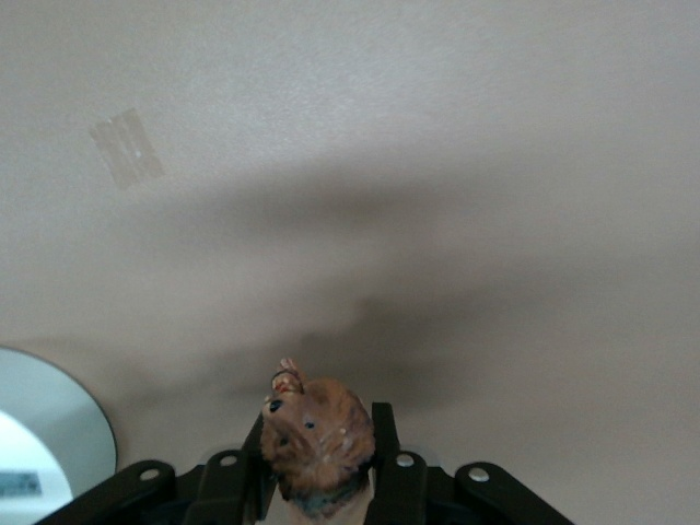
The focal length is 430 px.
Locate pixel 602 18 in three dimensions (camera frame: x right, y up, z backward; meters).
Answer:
(0.104, 0.104, -0.175)

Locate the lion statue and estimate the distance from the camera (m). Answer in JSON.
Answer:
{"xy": [316, 436], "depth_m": 0.122}

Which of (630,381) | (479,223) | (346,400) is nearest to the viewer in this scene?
(346,400)

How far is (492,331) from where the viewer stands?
0.697 feet

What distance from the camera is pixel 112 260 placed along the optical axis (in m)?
0.197

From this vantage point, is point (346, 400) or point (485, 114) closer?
point (346, 400)

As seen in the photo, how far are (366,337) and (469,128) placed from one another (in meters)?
0.109

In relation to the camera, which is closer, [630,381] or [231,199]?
[231,199]

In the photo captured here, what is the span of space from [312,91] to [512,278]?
12.7cm

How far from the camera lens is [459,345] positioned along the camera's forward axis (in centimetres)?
21.4

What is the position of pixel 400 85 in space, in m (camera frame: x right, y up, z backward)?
(0.020, 0.077, -0.180)

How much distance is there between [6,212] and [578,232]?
26.4 cm

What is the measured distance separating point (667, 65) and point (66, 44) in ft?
0.829

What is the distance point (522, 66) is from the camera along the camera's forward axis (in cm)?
17.9

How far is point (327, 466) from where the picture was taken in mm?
120

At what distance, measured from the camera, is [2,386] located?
186mm

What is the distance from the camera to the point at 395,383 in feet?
0.717

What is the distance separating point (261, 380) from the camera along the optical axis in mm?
216
